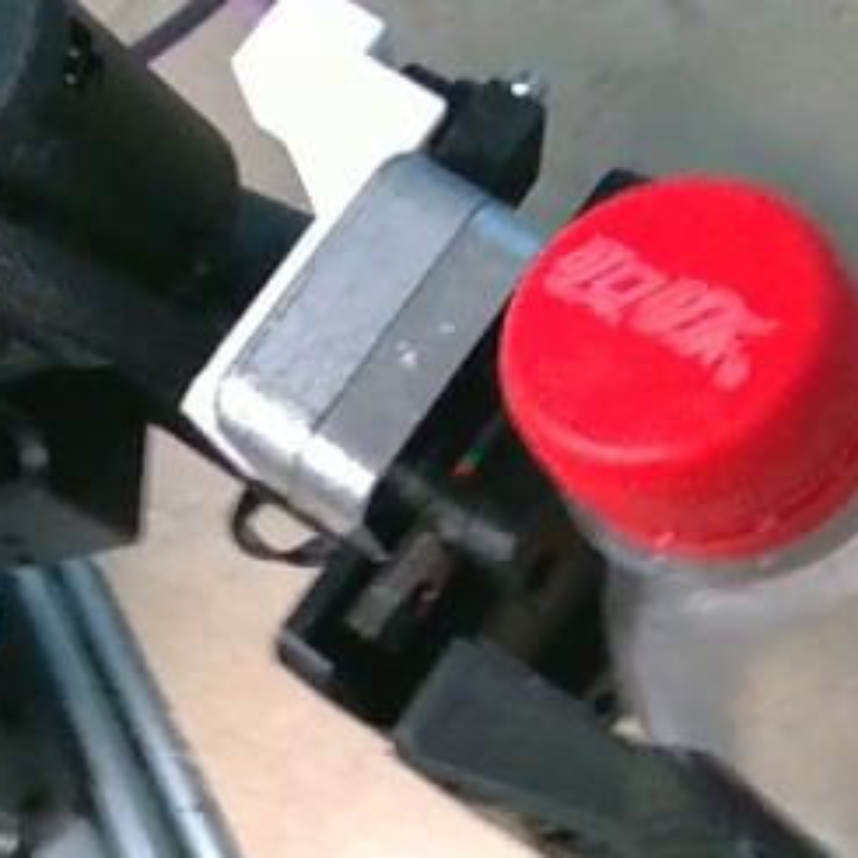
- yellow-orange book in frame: False.
